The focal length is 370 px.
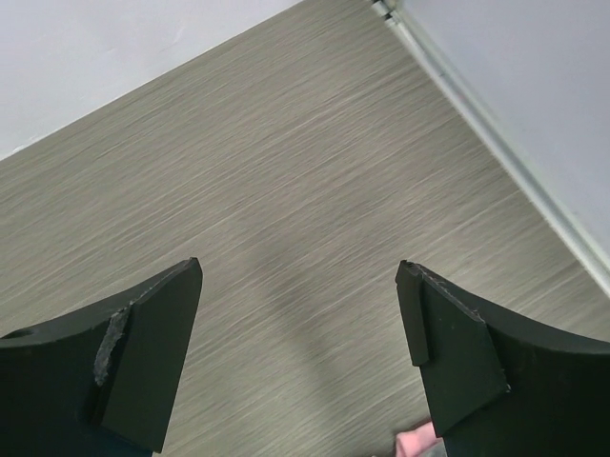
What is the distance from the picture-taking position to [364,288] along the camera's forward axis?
1.128 ft

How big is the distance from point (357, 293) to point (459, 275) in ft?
0.31

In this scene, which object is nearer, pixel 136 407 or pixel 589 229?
pixel 136 407

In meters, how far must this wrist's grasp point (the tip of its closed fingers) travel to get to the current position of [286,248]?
0.21

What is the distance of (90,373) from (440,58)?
454 millimetres

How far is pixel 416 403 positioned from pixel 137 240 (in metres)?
0.30

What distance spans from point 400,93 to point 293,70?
0.402 feet

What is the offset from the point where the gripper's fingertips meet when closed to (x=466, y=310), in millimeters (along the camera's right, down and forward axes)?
(43, 3, -56)

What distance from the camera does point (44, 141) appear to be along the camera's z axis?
0.42m

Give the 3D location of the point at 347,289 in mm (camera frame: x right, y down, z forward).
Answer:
(38, 57, 345)

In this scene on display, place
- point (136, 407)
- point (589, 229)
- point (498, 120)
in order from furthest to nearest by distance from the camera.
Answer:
point (498, 120) → point (589, 229) → point (136, 407)

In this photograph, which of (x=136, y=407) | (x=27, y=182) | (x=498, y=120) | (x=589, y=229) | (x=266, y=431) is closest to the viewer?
(x=136, y=407)

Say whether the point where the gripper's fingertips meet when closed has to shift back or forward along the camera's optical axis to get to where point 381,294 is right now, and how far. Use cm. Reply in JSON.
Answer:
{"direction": "forward", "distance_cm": 19.2}

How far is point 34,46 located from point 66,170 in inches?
4.99

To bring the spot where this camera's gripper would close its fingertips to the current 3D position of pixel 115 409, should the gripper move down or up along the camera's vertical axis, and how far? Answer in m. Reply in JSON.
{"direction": "down", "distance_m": 0.024}

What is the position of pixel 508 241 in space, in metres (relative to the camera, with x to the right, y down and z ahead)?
(0.188, 0.012, 0.344)

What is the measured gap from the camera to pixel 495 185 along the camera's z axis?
14.22 inches

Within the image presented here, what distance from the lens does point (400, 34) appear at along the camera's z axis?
0.42 metres

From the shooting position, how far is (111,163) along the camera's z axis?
0.41 m

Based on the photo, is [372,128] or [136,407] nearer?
[136,407]

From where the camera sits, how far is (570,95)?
0.31m

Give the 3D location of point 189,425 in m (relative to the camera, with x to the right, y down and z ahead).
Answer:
(-0.103, 0.173, 0.324)

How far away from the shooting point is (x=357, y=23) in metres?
0.43

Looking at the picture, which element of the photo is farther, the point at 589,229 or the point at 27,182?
the point at 27,182

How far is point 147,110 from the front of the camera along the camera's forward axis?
421 mm

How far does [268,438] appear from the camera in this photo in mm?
316

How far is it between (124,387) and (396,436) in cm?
27.6
